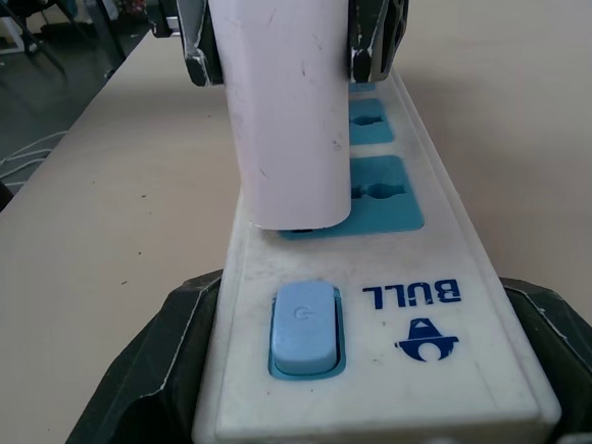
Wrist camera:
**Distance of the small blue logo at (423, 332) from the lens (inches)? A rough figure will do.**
3 inches

